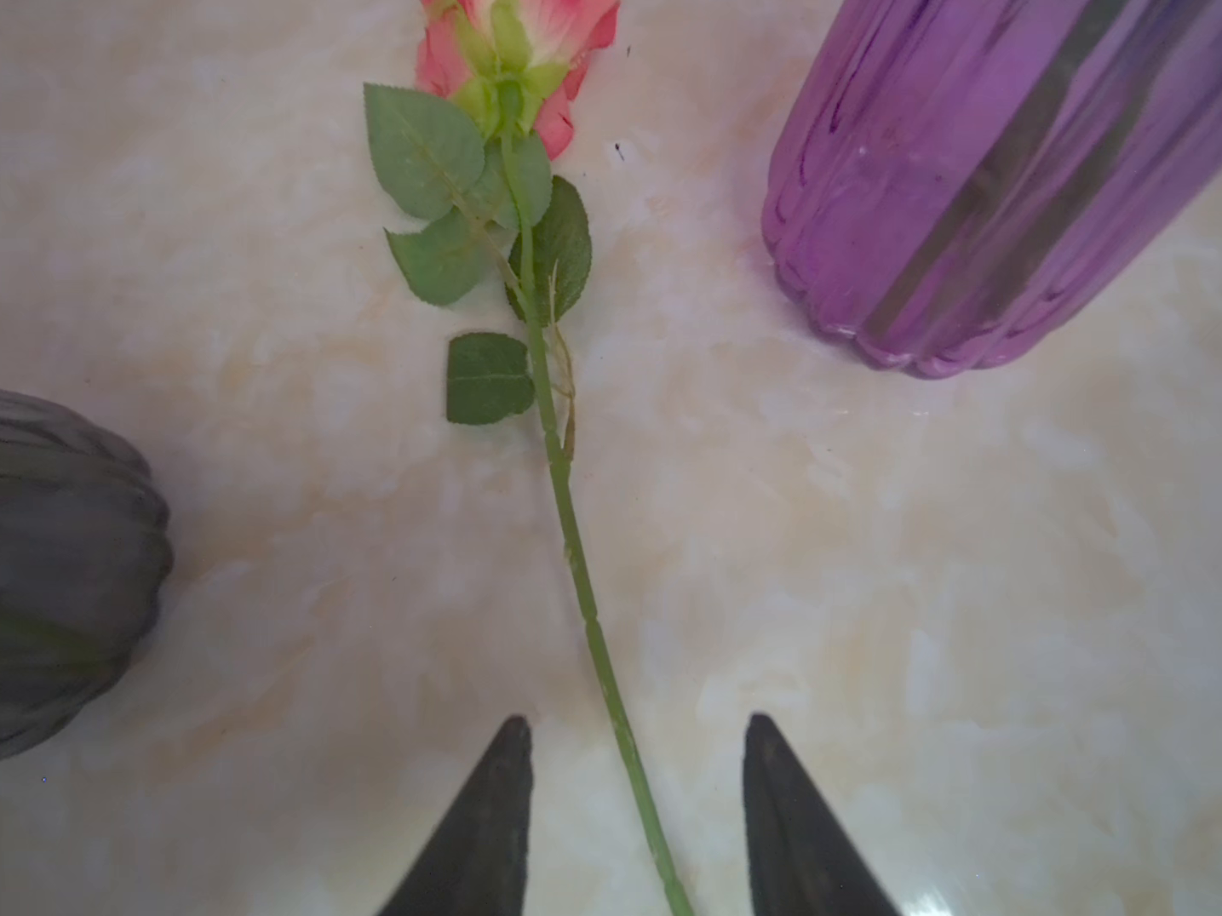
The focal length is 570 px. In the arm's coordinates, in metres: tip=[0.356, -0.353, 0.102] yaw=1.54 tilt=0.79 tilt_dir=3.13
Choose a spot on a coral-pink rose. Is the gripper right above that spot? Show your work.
Coral-pink rose: pixel (521, 7)
Spot straight below the gripper: (634, 694)
Error right in the picture: about -0.037 m
Error up in the picture: about 0.208 m
Picture right, in the arm's axes = (cos(yaw), sin(yaw)) = (cos(1.54), sin(1.54)) = (0.031, 1.000)
Picture up, in the arm's axes = (-sin(yaw), cos(yaw)) = (-1.000, 0.031)
Move = error right * picture right + error up * picture up = -0.037 * (0.031, 1.000) + 0.208 * (-1.000, 0.031) = (-0.209, -0.031) m
New position = tip + move = (0.356, -0.353) + (-0.209, -0.031) = (0.147, -0.384) m
Distance to move = sqrt((-0.209)^2 + (-0.031)^2) = 0.211 m
Lined up (within 0.02 m)? 0.211 >= 0.02, so no
